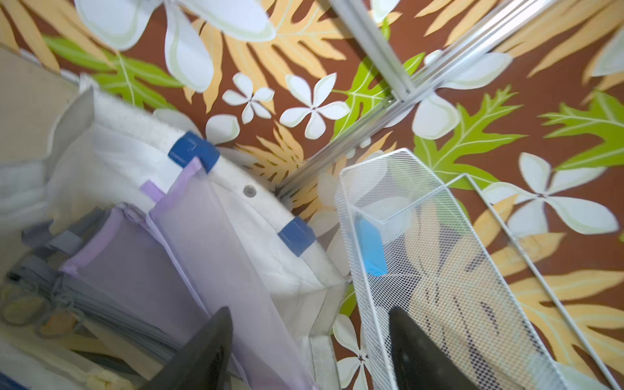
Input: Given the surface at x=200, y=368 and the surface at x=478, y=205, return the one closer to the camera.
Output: the surface at x=200, y=368
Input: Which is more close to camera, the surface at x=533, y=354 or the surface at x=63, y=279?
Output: the surface at x=63, y=279
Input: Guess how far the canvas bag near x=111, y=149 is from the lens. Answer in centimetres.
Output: 19.2 cm
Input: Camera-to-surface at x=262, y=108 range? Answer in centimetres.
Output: 44.5 cm
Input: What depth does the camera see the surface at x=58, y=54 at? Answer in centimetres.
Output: 34.7 cm
